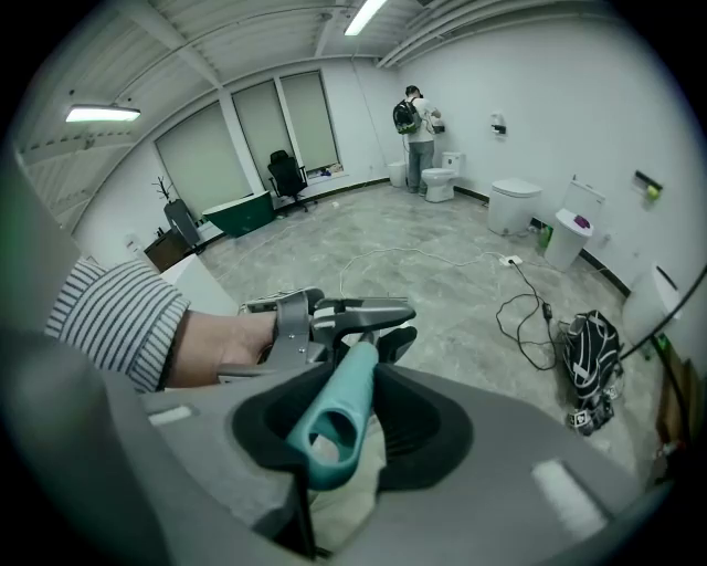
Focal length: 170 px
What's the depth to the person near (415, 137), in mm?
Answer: 1895 mm.
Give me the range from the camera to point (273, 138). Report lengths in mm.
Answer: 2418 mm.
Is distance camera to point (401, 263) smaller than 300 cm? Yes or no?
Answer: Yes.
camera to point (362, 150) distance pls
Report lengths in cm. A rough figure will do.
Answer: 301 cm.
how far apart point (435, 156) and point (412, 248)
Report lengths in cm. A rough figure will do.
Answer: 241 cm.
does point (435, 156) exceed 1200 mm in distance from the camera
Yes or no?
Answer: Yes.
